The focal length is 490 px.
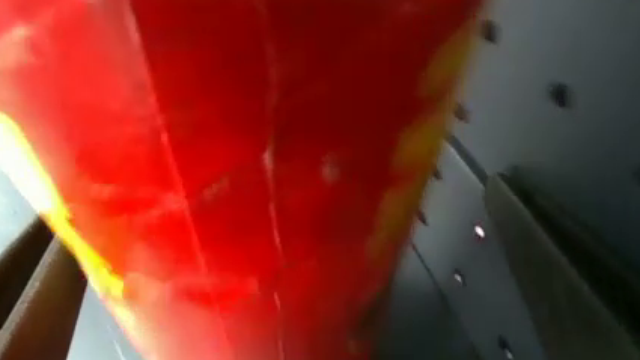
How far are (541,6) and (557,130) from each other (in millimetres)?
25

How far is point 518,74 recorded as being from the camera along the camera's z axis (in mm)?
117

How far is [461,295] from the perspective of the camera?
0.176 metres

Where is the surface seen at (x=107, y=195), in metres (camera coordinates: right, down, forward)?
(-0.025, 0.002, 0.057)

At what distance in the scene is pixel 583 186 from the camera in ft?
0.346

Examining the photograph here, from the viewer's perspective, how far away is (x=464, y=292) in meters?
0.174

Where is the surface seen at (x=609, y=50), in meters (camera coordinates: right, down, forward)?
(0.051, -0.023, 0.094)

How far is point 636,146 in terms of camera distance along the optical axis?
0.307 ft

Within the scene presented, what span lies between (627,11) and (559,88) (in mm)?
21

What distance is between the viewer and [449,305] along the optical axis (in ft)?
0.613

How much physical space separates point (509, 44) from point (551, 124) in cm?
2.0

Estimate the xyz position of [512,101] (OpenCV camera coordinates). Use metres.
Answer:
(0.045, -0.018, 0.121)

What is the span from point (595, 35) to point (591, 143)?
0.021m

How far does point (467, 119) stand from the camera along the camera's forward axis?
0.139 metres

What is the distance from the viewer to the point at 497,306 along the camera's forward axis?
0.516 feet

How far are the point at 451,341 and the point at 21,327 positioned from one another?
0.149m

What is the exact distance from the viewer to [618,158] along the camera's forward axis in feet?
0.319
